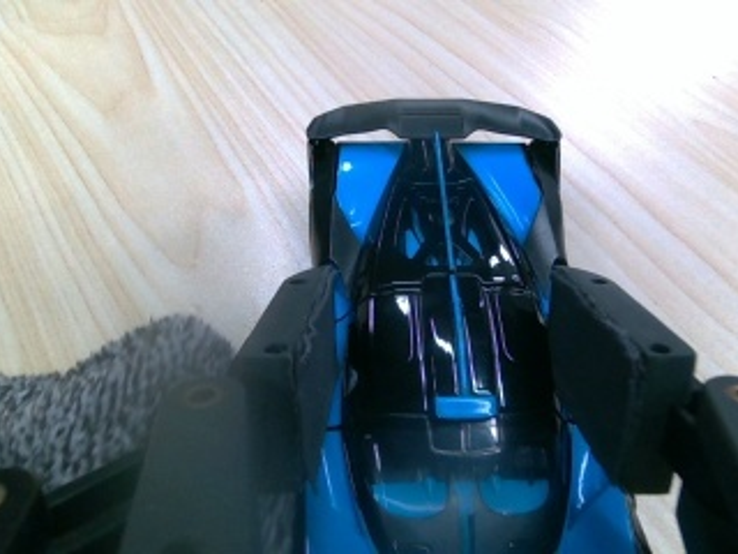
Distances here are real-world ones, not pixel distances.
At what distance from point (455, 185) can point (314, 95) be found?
104mm

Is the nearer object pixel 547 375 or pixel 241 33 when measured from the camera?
pixel 547 375

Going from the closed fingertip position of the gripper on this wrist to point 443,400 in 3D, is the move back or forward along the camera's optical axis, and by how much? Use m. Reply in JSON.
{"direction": "back", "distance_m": 0.031}

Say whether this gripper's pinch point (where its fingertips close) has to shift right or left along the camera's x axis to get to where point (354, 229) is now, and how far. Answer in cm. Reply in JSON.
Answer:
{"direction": "left", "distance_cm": 1.9}

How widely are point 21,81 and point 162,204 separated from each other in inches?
3.64

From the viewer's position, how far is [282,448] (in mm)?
70

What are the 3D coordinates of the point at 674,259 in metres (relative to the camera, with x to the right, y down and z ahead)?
(0.094, -0.005, 0.148)

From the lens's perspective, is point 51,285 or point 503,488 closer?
point 503,488

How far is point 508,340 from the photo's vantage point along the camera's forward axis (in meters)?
0.09

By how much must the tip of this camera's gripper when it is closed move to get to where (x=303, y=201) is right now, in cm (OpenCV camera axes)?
(-3.7, -3.1, 5.2)

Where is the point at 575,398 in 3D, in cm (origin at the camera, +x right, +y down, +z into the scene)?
(3.4, 2.0, 8.0)

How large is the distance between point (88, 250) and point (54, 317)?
0.075 ft

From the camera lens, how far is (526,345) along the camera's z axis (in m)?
0.09

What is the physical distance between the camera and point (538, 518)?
77 mm

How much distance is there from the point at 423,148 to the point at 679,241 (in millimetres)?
92

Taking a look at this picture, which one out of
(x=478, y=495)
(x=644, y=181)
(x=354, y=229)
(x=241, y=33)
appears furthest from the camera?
(x=241, y=33)

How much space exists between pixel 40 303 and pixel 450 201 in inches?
4.68

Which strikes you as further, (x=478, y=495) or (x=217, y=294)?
(x=217, y=294)

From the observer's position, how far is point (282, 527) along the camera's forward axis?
7.9 cm

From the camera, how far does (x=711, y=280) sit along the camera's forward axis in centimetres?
14.4

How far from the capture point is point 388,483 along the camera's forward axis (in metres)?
0.08

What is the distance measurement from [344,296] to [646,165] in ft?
0.43

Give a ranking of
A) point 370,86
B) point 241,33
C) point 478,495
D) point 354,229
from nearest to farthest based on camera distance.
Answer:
point 478,495
point 354,229
point 370,86
point 241,33

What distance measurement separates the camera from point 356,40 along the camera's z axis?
21.3 cm

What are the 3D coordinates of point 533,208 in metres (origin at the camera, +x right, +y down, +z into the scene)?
(0.037, -0.015, 0.109)

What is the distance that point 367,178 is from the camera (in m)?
0.12

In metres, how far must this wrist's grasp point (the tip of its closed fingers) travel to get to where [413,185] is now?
0.03
